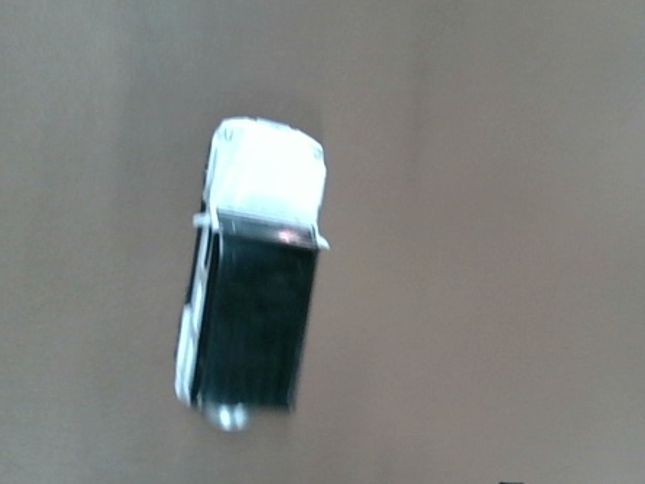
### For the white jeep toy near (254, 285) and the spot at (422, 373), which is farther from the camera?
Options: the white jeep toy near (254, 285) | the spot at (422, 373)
the spot at (422, 373)

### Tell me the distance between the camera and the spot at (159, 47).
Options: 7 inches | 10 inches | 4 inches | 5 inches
10 inches

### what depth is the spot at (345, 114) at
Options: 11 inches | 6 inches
11 inches

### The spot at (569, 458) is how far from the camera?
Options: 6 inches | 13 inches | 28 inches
13 inches

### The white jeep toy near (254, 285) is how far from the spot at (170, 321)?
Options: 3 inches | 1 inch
3 inches

